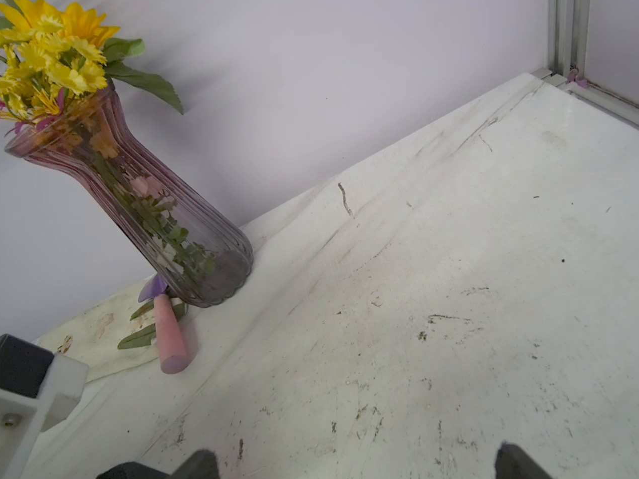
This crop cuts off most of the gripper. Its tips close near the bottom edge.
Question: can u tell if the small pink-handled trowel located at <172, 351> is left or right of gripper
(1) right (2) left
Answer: (2)

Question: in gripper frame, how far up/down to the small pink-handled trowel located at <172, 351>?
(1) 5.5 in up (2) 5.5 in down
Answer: (2)

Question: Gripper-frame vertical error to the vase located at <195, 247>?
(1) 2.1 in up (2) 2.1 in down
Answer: (2)

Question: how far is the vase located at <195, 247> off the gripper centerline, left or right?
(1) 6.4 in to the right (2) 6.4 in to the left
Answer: (2)

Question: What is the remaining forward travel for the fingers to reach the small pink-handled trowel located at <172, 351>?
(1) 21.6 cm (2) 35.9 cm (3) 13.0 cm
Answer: (1)

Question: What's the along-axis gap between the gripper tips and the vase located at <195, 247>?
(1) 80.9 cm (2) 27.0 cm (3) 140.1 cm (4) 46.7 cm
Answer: (2)

